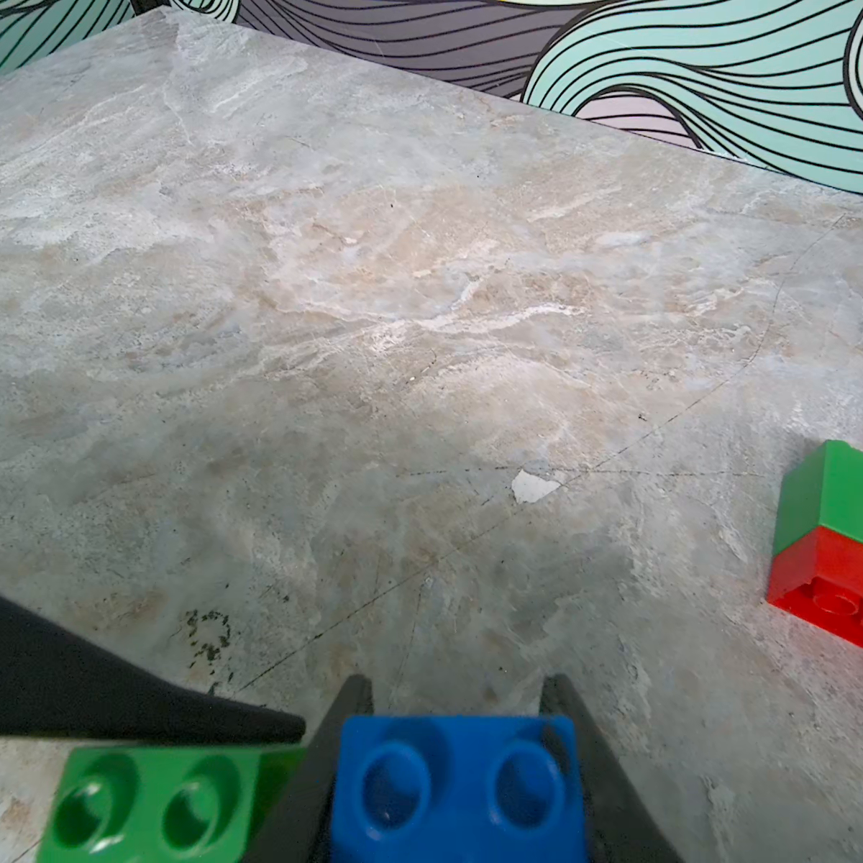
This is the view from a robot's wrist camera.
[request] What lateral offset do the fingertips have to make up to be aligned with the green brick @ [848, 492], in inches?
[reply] 5.8 in right.
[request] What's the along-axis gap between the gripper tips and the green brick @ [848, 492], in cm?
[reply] 8.9 cm.
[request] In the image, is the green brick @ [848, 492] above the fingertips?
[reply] Yes.
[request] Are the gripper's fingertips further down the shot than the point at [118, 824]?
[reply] No.
